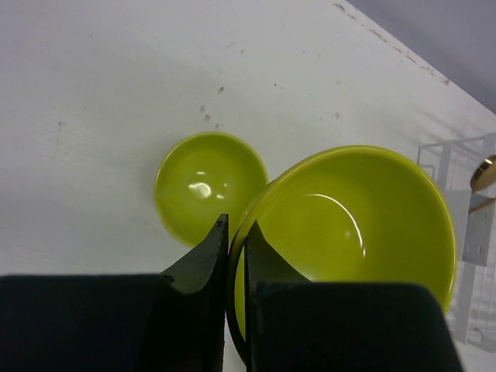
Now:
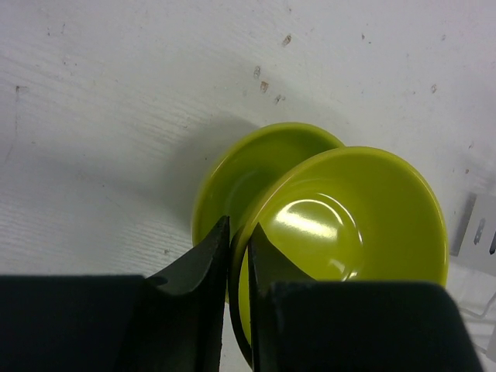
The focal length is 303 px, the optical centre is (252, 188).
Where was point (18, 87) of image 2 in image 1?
[60, 122]
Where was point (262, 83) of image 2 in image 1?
[205, 116]
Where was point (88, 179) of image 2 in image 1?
[96, 174]
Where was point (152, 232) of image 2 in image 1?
[135, 209]
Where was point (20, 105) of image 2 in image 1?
[60, 132]
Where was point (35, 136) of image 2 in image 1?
[67, 149]
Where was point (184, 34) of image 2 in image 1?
[154, 90]
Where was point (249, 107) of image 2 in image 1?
[197, 130]
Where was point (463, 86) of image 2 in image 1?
[362, 112]
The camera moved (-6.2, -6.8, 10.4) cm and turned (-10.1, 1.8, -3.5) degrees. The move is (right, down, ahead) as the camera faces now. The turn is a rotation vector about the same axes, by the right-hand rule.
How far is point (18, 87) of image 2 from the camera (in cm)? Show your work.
Same point in image 1: (60, 122)
Lens distortion: small
Without the rotation = (60, 122) rotated by (10.1, -1.8, 3.5) degrees = (40, 48)
Parallax in y = 48 − 87 = -39 px
Pixels from centre = 48 − 188 = -140 px
Depth = (focal length × move down − pixels from centre × move ahead) / parallax = (303 × (-6.8) − (-140) × 10.4) / (-39) = (-2060.4 − (-1456)) / (-39) = -604.4 / (-39) = 15.5 cm
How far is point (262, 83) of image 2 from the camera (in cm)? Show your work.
Same point in image 1: (205, 116)
Lens distortion: small
Without the rotation = (205, 116) rotated by (10.1, -1.8, 3.5) degrees = (198, 53)
Parallax in x = 198 − 262 = -64 px
Pixels from centre = 198 − 252 = -54 px
Depth = (focal length × move right − pixels from centre × move ahead) / parallax = (303 × (-6.2) − (-54) × 10.4) / (-64) = (-1878.6 − (-561.6)) / (-64) = -1317 / (-64) = 20.6 cm
